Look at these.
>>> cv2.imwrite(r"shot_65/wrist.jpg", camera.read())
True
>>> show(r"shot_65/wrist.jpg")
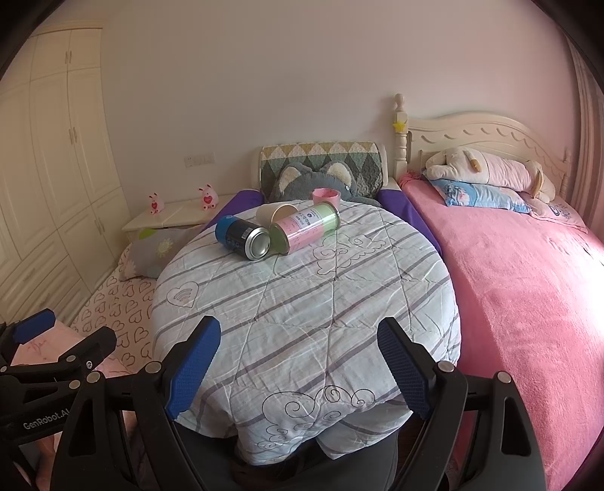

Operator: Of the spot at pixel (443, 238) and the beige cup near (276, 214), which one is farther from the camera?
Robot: spot at pixel (443, 238)
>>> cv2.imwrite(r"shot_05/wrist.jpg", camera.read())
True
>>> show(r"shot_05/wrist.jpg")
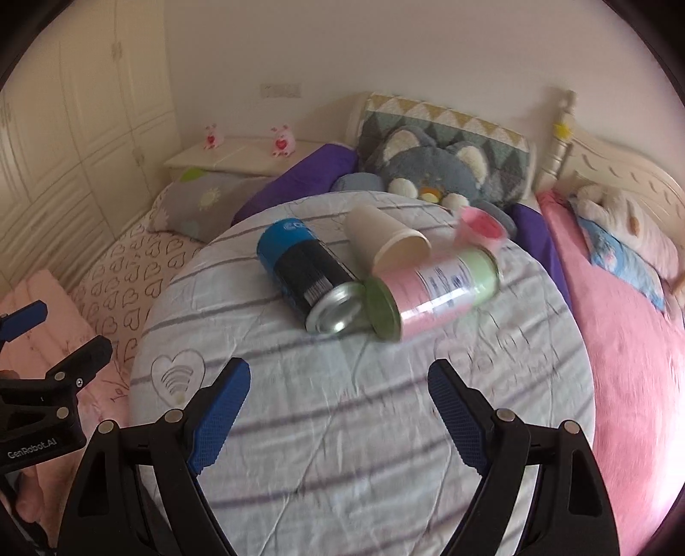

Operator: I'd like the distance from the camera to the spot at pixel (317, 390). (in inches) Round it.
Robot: 8
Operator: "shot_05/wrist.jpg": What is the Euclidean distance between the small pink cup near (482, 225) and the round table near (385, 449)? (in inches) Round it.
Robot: 11
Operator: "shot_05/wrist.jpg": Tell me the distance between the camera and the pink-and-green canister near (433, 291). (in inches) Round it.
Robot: 8
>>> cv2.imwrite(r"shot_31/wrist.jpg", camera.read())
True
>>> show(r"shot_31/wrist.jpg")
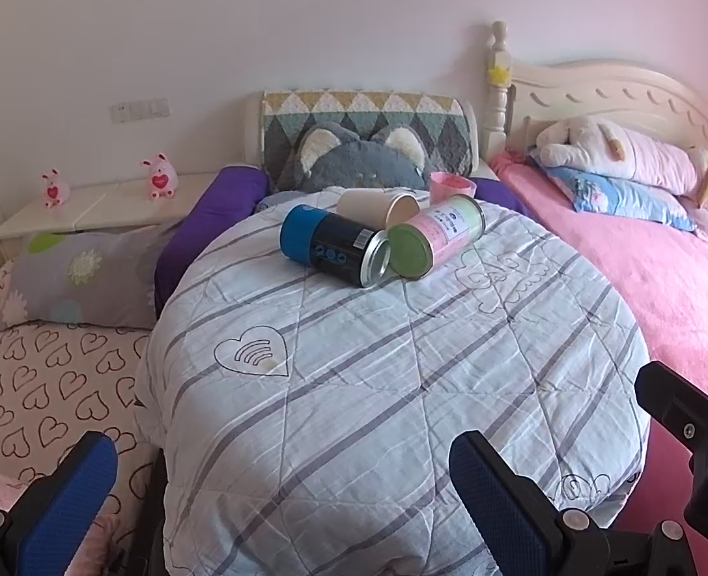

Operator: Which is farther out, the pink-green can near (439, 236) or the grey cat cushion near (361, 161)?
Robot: grey cat cushion
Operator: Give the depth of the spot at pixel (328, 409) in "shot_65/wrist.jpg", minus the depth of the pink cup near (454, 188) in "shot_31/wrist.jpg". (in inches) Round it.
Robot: -12
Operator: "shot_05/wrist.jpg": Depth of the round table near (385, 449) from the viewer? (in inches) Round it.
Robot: 7
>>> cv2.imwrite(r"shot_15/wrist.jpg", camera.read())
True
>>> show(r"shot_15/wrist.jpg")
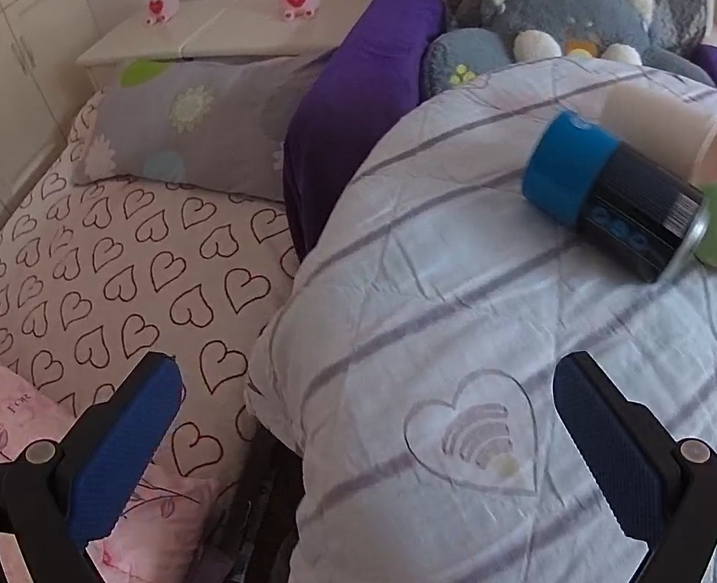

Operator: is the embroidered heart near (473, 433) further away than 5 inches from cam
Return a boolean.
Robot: True
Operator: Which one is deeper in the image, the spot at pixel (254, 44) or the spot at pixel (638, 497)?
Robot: spot at pixel (254, 44)
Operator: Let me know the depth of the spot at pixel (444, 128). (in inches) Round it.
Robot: 13
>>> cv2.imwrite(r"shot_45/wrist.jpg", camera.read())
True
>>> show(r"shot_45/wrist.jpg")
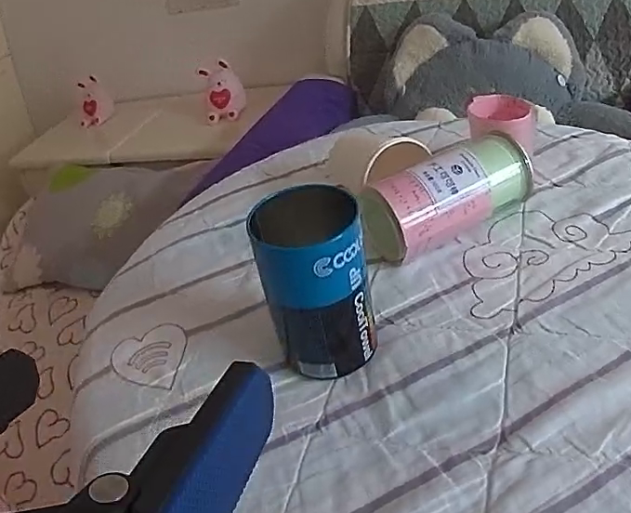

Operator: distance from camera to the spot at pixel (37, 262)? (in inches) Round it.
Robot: 53
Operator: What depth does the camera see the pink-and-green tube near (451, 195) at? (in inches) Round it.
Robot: 17
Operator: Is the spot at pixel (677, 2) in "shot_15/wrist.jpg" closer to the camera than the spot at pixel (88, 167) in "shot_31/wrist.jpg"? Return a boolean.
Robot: True
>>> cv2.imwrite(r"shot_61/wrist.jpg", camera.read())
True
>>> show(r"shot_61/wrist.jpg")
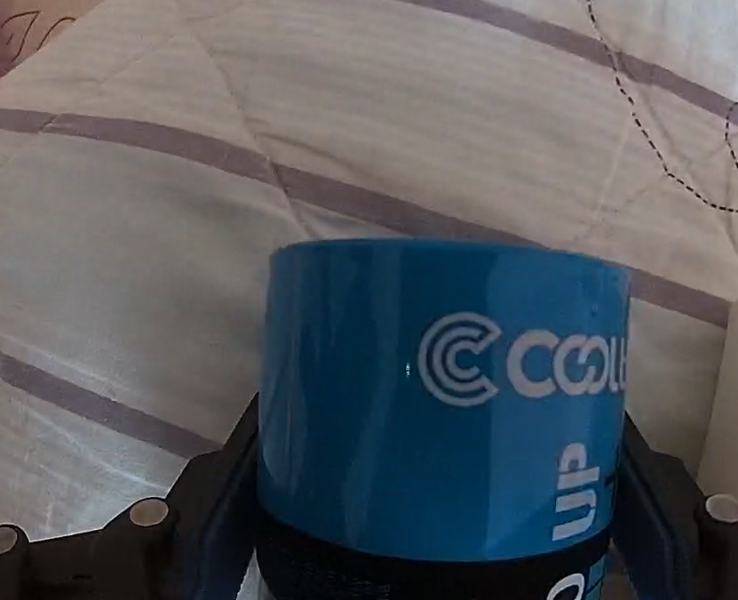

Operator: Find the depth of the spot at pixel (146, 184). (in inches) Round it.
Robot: 5
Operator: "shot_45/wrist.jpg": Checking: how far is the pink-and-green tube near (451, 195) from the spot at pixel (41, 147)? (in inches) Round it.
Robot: 65
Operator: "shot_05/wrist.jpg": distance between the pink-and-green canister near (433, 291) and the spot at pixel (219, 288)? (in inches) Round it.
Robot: 9
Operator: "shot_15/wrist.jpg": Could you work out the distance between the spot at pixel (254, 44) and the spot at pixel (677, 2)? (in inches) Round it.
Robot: 41
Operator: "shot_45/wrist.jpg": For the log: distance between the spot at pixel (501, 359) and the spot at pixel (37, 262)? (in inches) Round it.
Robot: 51
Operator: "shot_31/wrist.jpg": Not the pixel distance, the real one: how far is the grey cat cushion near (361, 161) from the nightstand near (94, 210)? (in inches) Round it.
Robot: 38
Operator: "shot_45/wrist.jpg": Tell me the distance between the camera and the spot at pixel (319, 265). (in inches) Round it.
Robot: 12
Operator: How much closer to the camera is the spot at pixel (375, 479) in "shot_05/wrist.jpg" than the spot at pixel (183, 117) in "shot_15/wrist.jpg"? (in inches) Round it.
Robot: 29
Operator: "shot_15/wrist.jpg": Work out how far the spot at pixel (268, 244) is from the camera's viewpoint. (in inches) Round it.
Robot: 33
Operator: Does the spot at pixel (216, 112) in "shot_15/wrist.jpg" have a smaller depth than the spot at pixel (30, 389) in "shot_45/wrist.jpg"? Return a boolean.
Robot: False
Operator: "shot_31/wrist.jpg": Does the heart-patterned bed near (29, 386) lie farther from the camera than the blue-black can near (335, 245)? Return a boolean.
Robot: True
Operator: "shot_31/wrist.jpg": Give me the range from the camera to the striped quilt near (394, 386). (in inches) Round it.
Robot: 13
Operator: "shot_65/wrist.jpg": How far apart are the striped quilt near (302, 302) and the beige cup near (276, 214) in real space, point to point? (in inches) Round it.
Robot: 8
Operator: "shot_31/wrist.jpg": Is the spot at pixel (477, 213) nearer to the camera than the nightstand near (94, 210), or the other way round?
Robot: spot at pixel (477, 213)
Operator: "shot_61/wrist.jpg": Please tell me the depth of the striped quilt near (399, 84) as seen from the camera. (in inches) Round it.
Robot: 5
